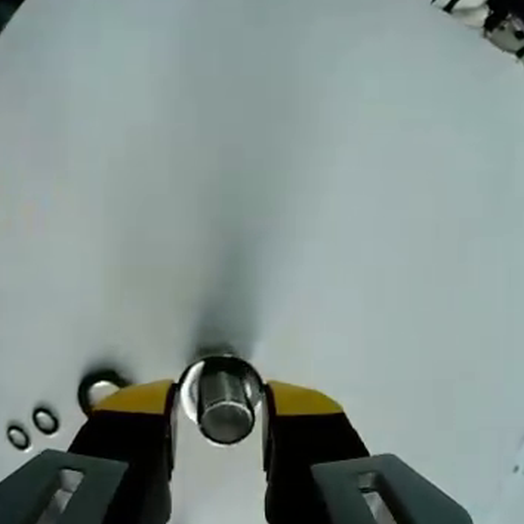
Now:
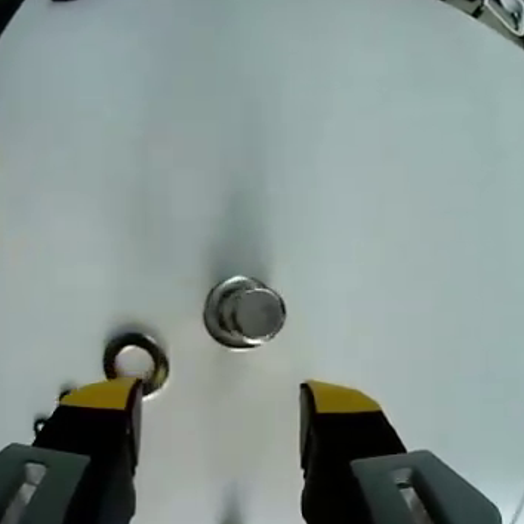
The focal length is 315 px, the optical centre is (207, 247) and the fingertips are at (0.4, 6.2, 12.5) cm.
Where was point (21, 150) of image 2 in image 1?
[20, 149]
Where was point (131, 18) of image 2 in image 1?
[161, 10]
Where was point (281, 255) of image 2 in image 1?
[271, 292]
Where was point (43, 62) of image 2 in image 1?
[58, 48]
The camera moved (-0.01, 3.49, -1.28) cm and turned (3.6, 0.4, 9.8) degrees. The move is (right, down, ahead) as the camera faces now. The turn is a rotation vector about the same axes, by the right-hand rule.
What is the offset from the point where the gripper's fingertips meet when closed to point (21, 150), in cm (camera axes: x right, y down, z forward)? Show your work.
In image 1: (20, 149)
Lens distortion: too large to triangulate
Depth ≈ 17.9 cm
Right of the camera ≈ -12.6 cm
Down from the camera ≈ -6.6 cm
From the fingertips = (right, down, depth) − fingertips = (-12.6, -6.6, 17.9) − (0.4, 6.2, 12.5) = (-13.0, -12.8, 5.4) cm
Between the fingers? no
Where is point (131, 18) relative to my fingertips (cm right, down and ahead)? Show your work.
In image 1: (161, 10)
Lens distortion: too large to triangulate
Depth ≈ 20.3 cm
Right of the camera ≈ -6.3 cm
Down from the camera ≈ -18.8 cm
From the fingertips = (right, down, depth) − fingertips = (-6.3, -18.8, 20.3) − (0.4, 6.2, 12.5) = (-6.7, -25.0, 7.8) cm
Between the fingers? no
